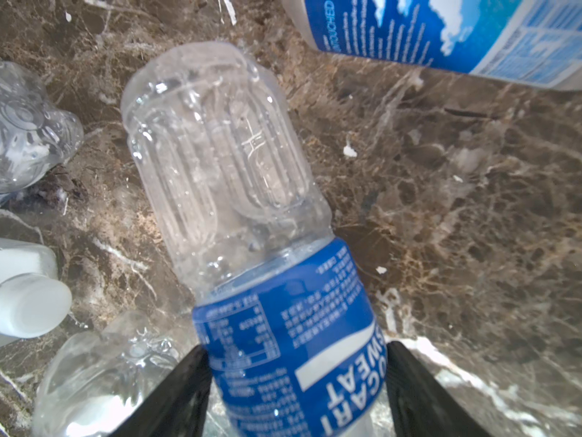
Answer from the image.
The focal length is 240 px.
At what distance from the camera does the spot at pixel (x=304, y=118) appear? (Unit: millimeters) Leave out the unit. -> 126
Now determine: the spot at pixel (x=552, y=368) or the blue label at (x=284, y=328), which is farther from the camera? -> spot at pixel (x=552, y=368)
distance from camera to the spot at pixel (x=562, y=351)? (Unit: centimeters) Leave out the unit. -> 10
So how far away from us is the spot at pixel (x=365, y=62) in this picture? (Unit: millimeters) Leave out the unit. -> 116
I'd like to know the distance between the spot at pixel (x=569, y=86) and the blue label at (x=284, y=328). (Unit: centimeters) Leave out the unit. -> 12
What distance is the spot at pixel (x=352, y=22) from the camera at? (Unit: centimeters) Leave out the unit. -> 8
